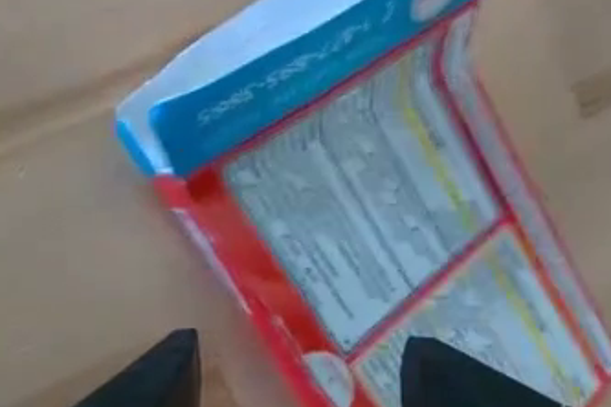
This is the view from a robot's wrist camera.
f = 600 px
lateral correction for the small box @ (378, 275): Right
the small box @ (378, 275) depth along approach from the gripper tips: 1.7 inches
